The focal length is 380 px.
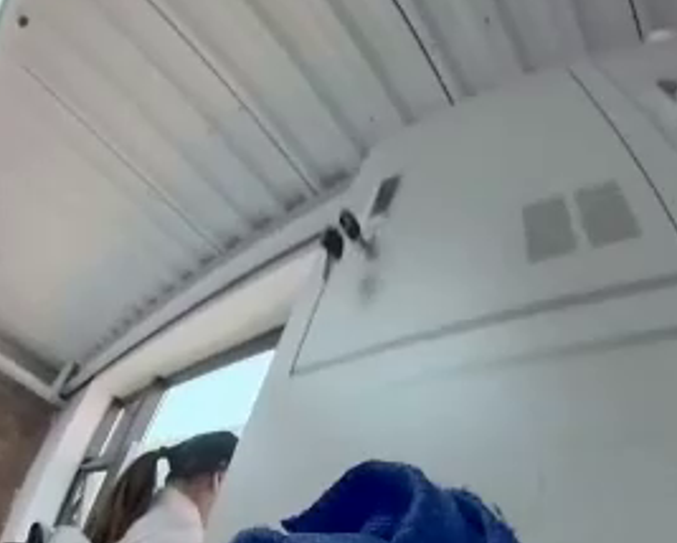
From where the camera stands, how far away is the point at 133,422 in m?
2.732

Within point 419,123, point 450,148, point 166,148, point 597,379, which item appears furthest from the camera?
point 166,148

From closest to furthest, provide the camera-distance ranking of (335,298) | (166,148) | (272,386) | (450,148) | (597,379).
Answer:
(597,379) → (272,386) → (335,298) → (450,148) → (166,148)

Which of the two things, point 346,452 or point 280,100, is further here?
point 280,100

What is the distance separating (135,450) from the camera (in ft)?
7.739

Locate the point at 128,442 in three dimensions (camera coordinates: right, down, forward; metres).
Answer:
(-1.622, 1.154, 2.520)

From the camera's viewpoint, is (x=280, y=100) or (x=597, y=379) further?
(x=280, y=100)

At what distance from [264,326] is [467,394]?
206.8 cm

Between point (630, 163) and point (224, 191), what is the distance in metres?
2.001

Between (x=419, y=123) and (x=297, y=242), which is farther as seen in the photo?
(x=297, y=242)

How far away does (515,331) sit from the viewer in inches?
7.10

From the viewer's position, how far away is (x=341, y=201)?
167.8cm

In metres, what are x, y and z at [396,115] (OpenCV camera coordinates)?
(0.223, -0.644, 1.631)

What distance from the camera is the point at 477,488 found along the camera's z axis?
4.97 inches

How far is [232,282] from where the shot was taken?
2158 mm

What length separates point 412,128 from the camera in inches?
23.09

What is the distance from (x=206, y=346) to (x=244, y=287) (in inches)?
25.93

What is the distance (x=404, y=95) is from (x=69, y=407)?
12.669ft

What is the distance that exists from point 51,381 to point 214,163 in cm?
339.6

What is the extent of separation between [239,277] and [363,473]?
210.2 cm

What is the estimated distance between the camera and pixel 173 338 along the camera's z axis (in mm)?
2468

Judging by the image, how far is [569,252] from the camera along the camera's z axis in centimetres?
20.1

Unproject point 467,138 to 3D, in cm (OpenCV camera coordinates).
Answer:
(13.6, -15.2, 42.8)
